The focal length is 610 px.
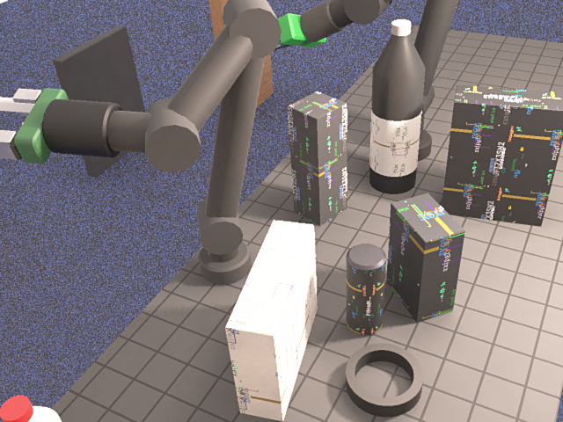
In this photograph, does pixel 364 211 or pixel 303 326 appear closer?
pixel 303 326

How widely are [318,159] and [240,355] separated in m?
0.395

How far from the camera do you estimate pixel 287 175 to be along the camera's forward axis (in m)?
1.211

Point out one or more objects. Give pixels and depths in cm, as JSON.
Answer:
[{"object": "box", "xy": [274, 320], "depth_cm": 68.8}, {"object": "bottle", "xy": [396, 112], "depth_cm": 103.4}]

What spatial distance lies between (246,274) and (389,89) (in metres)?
0.388

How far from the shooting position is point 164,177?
9.564 feet

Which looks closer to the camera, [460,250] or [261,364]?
[261,364]

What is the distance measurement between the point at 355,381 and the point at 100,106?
1.531ft

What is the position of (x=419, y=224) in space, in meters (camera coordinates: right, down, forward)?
(0.186, 0.018, 0.819)

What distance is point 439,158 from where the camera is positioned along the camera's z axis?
1.223 metres

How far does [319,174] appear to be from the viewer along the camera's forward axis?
100.9cm

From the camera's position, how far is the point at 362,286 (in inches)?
31.86

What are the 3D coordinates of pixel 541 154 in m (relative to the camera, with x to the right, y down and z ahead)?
(0.409, -0.089, 0.957)

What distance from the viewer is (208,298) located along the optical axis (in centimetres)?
95.1

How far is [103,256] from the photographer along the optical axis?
2.477 meters

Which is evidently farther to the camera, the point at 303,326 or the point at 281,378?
the point at 303,326

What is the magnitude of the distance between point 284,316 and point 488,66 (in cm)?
110.3

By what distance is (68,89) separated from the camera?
2662 millimetres
